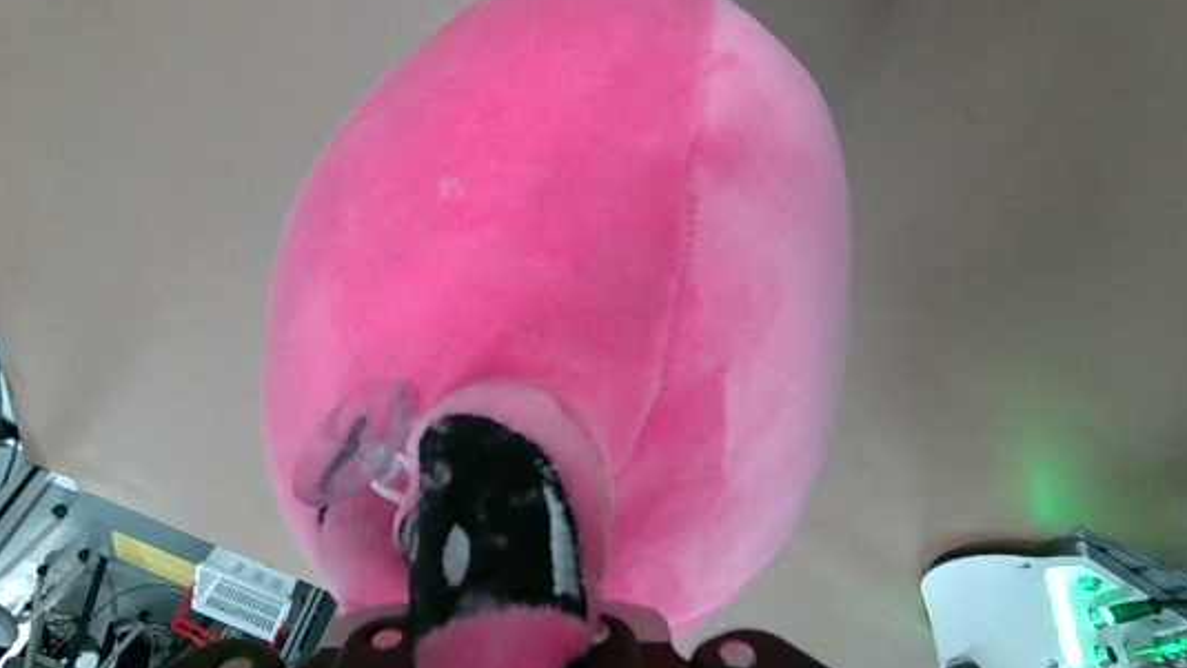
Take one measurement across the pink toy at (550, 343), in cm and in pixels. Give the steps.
Real size ~ 12.7 cm
Opposite edges: (307, 546), (826, 114)
Size in pixels = sqrt((826 - 307)**2 + (546 - 114)**2) = 675 px
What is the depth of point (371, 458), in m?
0.146
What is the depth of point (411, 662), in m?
0.111
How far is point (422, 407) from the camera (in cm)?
14.2
